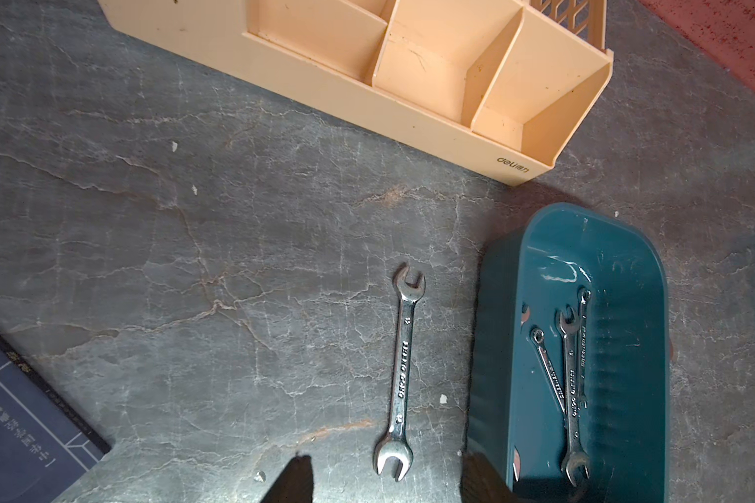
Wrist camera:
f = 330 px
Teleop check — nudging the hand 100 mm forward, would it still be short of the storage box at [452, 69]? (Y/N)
Y
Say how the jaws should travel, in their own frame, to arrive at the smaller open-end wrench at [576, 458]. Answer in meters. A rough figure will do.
0.17 to the right / 0.18 down / 0.14 forward
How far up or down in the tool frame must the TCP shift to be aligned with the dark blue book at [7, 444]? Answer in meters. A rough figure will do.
0.06 down
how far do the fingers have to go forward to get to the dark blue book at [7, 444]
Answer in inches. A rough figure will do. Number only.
2
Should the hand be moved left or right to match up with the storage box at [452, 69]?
right
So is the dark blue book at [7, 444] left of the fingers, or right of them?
left
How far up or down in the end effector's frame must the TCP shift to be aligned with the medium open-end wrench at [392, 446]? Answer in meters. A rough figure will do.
0.13 down
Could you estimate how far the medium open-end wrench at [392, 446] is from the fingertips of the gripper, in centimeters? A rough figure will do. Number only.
16
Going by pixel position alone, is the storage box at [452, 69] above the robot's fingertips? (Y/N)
Y
